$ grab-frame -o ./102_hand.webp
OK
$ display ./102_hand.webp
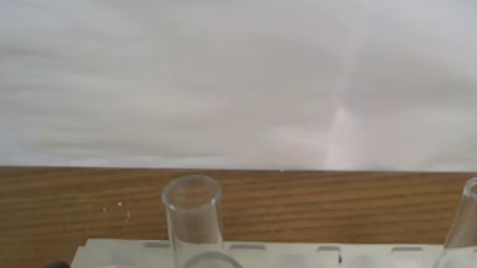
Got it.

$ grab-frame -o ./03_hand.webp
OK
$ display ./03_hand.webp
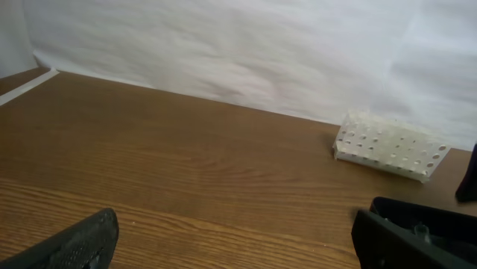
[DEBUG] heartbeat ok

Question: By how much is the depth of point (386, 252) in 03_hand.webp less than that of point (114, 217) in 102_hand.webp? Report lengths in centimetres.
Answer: 21.5 centimeters

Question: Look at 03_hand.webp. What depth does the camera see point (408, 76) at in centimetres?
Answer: 56.4 centimeters

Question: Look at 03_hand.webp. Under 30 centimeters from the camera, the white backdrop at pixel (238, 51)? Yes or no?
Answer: No

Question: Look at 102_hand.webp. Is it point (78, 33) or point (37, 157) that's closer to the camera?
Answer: Point (78, 33)

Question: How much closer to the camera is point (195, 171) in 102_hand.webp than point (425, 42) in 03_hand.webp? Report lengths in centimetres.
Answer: 20.1 centimeters

